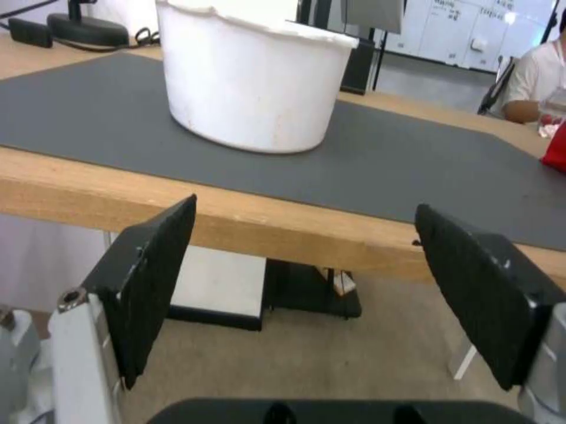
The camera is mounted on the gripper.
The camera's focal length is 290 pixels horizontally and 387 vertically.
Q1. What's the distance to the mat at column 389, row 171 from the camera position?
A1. 32.5 cm from the camera.

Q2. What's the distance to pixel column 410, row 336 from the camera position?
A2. 126.8 cm from the camera.

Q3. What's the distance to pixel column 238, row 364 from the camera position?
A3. 102.8 cm from the camera.

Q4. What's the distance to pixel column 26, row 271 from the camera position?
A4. 100.2 cm from the camera.

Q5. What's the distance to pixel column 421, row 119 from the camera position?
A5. 59.1 cm from the camera.

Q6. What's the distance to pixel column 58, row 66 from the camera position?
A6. 40.1 cm from the camera.

